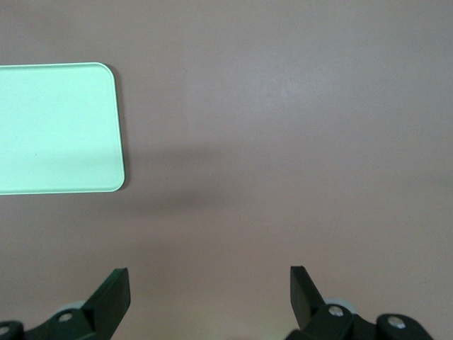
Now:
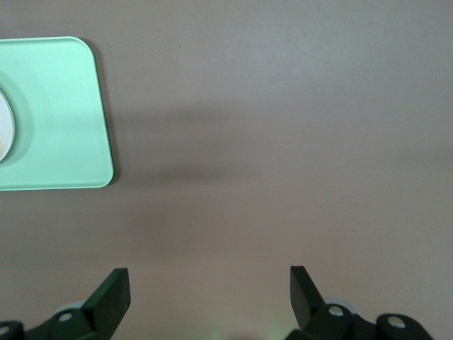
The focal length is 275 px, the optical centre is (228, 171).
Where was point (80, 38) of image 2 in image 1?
[103, 64]
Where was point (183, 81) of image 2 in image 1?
[189, 99]
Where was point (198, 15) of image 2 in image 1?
[202, 47]
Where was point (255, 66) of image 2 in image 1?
[249, 88]
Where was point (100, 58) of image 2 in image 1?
[119, 80]
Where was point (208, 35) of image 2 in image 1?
[210, 62]
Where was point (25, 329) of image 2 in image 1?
on the gripper
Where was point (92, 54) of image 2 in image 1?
[113, 77]
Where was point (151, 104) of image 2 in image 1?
[160, 119]
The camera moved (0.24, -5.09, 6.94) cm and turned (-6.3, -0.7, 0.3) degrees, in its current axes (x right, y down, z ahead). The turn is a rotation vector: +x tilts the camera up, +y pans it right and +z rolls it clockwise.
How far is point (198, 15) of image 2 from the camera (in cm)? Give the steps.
Match in image 1: (202, 47)
Lens distortion: small
With the camera's turn undone = (202, 47) rotated by (6.3, 0.7, -0.3) degrees = (203, 9)
Parallax in y = 9 - 15 = -6 px, too small to triangulate
Estimated depth: about 43.8 cm
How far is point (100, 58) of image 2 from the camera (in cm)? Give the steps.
Match in image 1: (119, 80)
Lens distortion: small
With the camera's turn undone = (119, 80) rotated by (6.3, 0.7, -0.3) degrees = (118, 46)
Parallax in x = 118 - 100 = 18 px
Pixels from centre = 118 - 228 = -110 px
Depth = (focal length * move right - pixels from centre * move ahead) / parallax = (275 * 0.24 - (-110) * 6.94) / 18 = (66 - (-763.4)) / 18 = 829.4 / 18 = 46.1 cm
